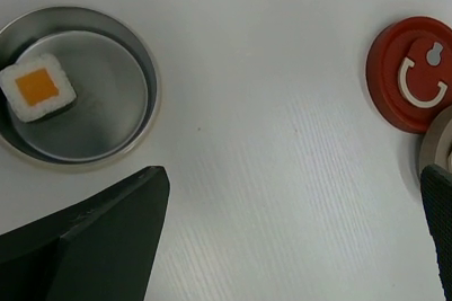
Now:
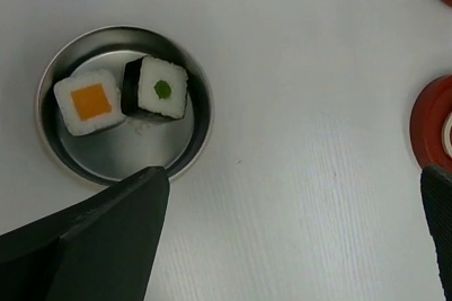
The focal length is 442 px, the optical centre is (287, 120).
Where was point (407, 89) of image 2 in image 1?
[359, 40]
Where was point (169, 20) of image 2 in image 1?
out of view
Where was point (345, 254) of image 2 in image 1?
[315, 207]
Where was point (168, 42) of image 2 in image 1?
[109, 19]
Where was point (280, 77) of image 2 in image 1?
[229, 42]
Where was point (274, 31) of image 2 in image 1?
out of view
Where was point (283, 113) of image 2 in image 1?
[236, 77]
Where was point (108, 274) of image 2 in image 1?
on the gripper
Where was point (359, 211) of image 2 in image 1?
[323, 164]
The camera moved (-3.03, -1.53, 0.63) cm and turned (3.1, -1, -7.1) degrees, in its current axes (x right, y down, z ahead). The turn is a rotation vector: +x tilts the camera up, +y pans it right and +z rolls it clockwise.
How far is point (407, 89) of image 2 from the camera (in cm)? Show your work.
Same point in image 1: (359, 40)
Lens distortion: small
With the camera's turn undone = (359, 40) rotated by (-3.1, 1, 7.1) degrees = (374, 74)
Parallax in x = 374 - 407 = -33 px
Pixels from centre = 374 - 287 = 87 px
Depth = (focal length × move right - pixels from centre × move ahead) / parallax = (442 × (-3.03) - 87 × 0.63) / (-33) = (-1339.26 - 54.81) / (-33) = -1394.07 / (-33) = 42.2 cm
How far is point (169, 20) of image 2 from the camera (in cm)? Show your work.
Same point in image 1: out of view, so can't triangulate
Depth by eye ≈ 35.3 cm
